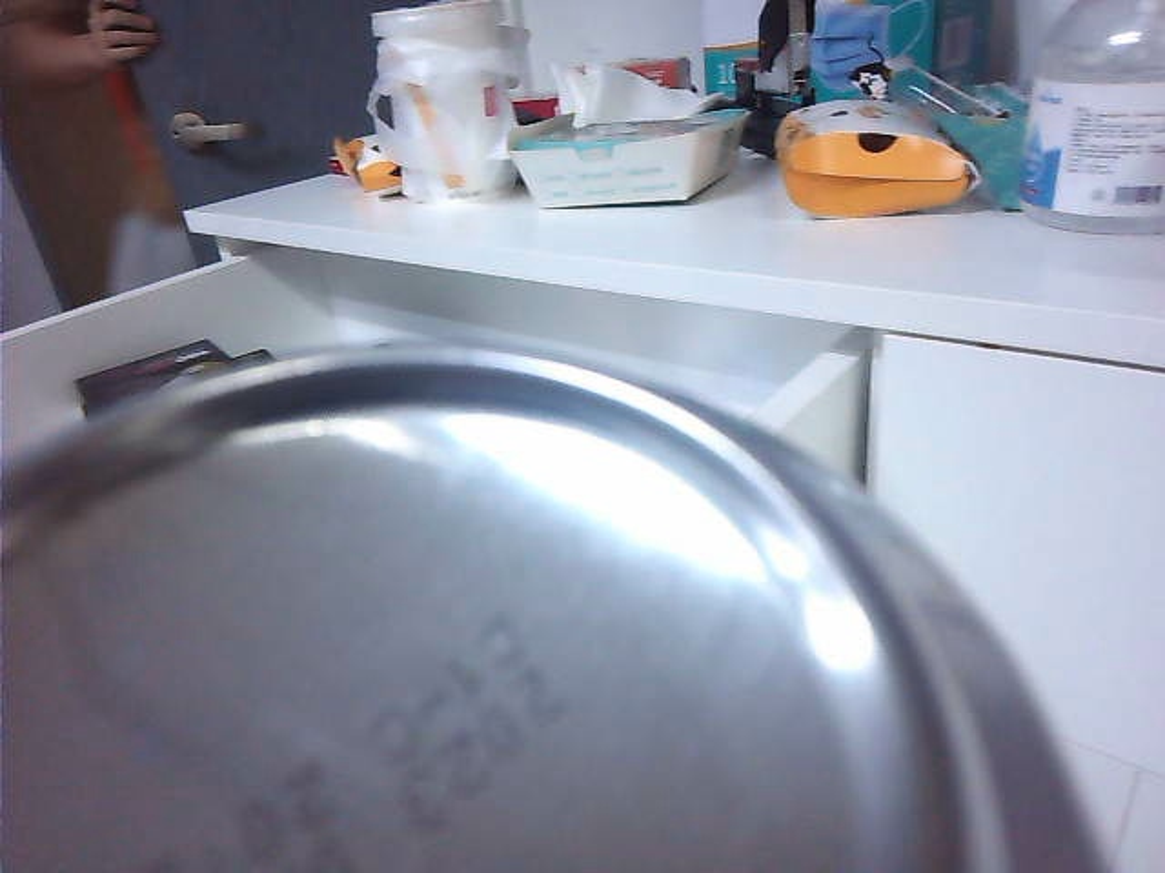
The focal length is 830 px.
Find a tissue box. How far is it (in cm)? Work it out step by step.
Position in the image: (632, 162)
Edge pixels: (516, 164), (736, 154)
Apparent span = √((736 - 516)² + (164 - 154)²) = 220 px
Real span ≈ 14.7 cm
Distance from the camera = focal length × real span / apparent span = 830 × 14.7 / 220 = 55.5 cm
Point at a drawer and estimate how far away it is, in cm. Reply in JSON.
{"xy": [790, 373], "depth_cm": 41.1}
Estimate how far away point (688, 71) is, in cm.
92.1
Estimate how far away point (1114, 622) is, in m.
0.346
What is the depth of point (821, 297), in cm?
36.4
